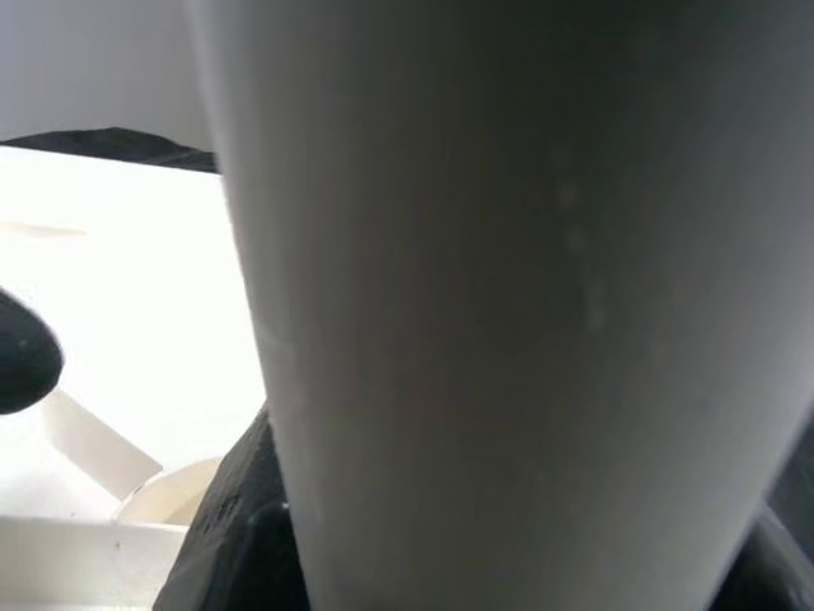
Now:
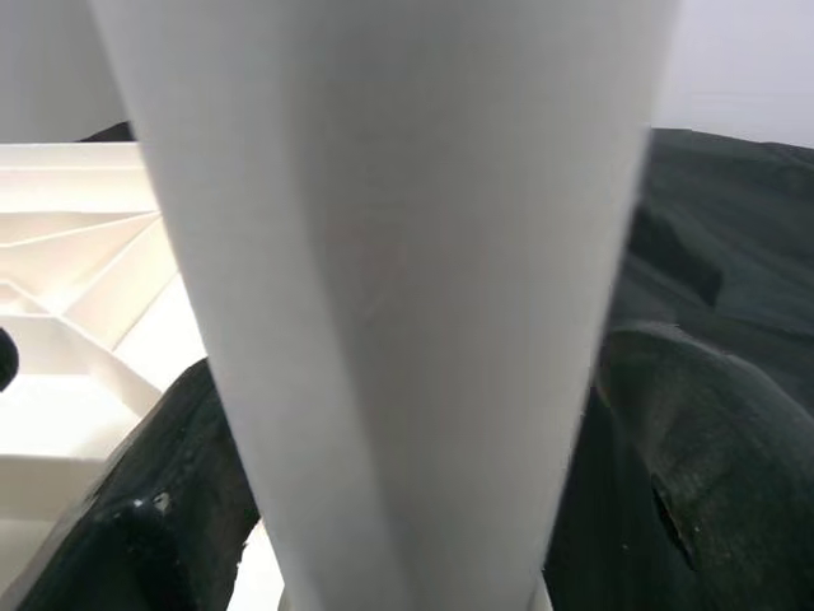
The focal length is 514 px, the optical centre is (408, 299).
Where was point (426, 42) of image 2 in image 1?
out of view
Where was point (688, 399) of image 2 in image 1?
out of view
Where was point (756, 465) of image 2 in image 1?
out of view
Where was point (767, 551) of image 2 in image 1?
out of view
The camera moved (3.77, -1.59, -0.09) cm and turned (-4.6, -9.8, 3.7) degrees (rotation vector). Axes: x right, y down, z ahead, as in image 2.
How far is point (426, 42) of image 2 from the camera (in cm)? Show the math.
In image 1: out of view, so can't triangulate
Depth ≈ 3.2 cm
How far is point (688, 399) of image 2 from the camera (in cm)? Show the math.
In image 1: out of view, so can't triangulate
Depth ≈ 6.2 cm
